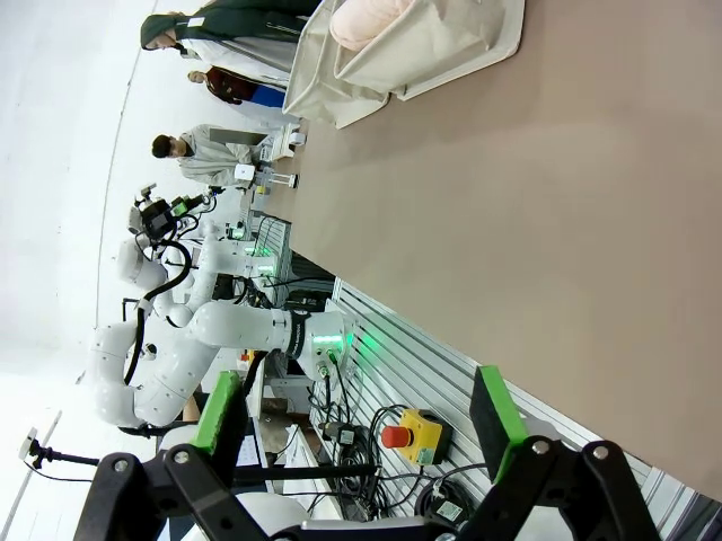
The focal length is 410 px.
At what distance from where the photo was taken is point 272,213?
2.416 meters

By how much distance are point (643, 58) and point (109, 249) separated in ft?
17.581

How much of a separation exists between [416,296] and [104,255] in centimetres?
508.8

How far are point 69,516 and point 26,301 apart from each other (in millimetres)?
3005

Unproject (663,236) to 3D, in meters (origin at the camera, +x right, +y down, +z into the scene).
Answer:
(0.203, -0.029, 0.223)

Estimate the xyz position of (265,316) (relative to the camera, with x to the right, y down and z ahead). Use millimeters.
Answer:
(-237, 92, 998)

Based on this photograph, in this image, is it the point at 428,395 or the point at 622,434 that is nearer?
the point at 622,434

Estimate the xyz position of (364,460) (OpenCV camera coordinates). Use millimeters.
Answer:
(8, 405, 860)

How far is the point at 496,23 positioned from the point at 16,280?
5783 millimetres

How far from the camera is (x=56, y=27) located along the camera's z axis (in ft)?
11.411

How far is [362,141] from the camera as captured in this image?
73.8 cm

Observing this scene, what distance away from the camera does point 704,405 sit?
17.9 cm

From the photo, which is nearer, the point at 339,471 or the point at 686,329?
the point at 686,329

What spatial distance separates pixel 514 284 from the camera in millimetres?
356

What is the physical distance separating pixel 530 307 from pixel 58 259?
5498mm

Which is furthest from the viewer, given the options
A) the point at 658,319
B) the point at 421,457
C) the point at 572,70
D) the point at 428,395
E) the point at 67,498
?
the point at 67,498

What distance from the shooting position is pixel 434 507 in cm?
55.6

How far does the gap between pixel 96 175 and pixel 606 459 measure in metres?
5.446

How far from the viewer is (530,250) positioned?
13.43 inches

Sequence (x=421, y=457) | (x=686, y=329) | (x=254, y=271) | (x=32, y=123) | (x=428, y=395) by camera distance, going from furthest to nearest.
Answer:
(x=32, y=123) → (x=254, y=271) → (x=428, y=395) → (x=421, y=457) → (x=686, y=329)

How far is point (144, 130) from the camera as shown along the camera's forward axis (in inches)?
171.97

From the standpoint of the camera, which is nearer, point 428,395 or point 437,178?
point 437,178

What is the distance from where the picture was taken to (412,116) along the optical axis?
1.871 feet
